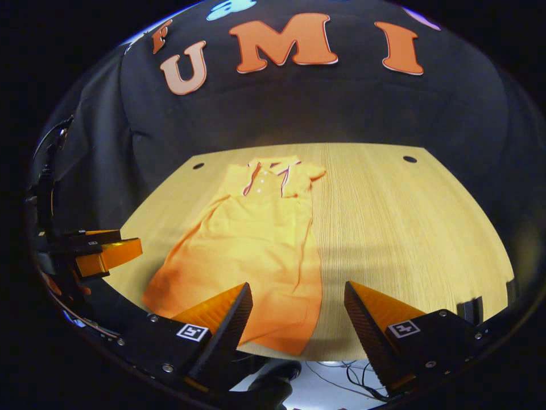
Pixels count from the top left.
The depth of the table at (410,228) is 27cm.
The distance of the table at (410,228) from the surface at (161,197) is about 72cm.
Between the surface at (332,164) and the surface at (240,208), the greater distance from the camera belongs to the surface at (332,164).
The segment joining the surface at (338,119) and the surface at (286,334) has a length of 71cm.
The depth of the surface at (337,122) is 58cm.
From where the picture was taken, the surface at (338,119) is about 57cm away.
In this image, the depth of the surface at (223,279) is roughly 26cm.
The actual distance between the surface at (223,279) and the surface at (337,122) is close to 66cm.
